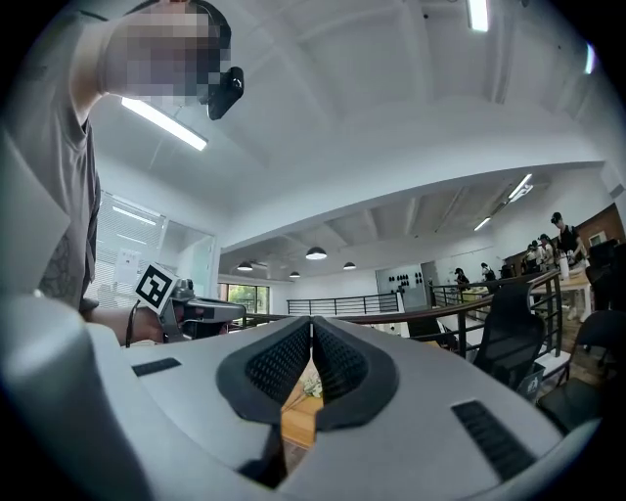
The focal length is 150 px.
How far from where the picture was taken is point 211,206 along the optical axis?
8.826ft

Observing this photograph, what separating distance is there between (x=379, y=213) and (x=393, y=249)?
8.817 ft

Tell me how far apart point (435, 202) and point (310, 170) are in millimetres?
4057

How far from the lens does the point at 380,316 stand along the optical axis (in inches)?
48.35

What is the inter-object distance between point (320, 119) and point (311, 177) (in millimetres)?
1075

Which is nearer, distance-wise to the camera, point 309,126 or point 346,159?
point 346,159

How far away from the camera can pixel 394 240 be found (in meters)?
6.41

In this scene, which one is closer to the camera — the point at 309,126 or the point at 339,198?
the point at 339,198

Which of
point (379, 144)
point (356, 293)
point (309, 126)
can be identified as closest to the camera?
point (379, 144)

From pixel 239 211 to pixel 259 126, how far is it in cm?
163.6

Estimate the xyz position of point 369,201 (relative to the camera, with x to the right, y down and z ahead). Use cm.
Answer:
(61.4, -50.5, 151.4)

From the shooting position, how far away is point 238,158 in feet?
8.01

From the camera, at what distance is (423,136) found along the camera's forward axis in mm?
1319

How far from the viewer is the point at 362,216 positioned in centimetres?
475.9

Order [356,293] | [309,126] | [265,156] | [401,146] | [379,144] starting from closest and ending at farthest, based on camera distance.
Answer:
1. [401,146]
2. [379,144]
3. [309,126]
4. [265,156]
5. [356,293]

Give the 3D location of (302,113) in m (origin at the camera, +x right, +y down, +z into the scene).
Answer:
(-0.159, -2.119, 1.853)

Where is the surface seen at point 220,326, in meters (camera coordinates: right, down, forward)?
(-0.168, 0.144, 0.226)

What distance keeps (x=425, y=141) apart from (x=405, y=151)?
31.8 centimetres

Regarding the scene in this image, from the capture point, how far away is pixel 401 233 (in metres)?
5.94

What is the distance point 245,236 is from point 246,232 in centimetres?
7.5

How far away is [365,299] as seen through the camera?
6.51 metres

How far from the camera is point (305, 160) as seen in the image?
2.20 meters

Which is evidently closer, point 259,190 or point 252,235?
point 252,235
